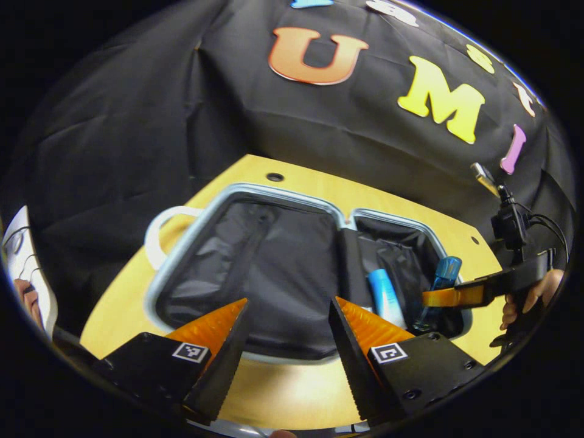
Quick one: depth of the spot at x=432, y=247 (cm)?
31.8
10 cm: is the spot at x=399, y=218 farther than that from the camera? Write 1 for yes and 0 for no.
1
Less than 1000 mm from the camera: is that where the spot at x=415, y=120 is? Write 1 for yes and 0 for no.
1
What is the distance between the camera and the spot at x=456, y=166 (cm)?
49.0
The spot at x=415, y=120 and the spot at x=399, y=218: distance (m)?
0.399
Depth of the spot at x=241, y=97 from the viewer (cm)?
47.1
